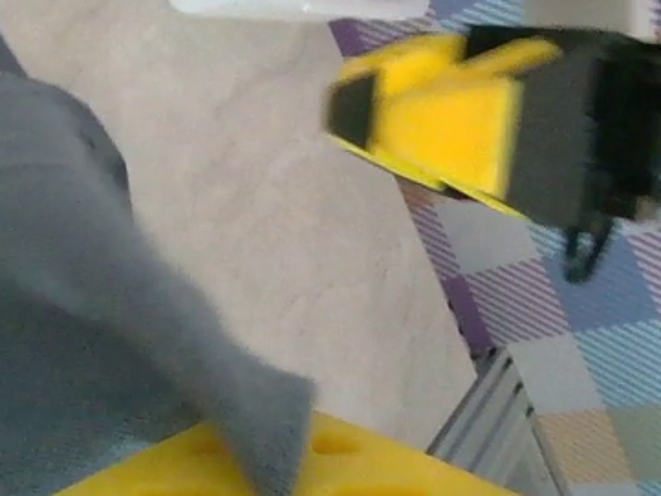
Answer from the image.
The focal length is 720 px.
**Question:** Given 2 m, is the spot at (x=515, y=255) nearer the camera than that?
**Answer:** Yes

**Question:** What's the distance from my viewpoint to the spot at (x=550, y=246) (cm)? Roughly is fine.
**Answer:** 76 cm

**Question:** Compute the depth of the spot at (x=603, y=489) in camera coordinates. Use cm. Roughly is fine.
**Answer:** 84 cm

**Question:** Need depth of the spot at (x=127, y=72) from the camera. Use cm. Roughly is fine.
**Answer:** 48 cm

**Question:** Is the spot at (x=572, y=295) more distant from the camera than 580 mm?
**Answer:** Yes

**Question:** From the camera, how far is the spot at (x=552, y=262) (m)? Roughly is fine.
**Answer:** 0.76 m

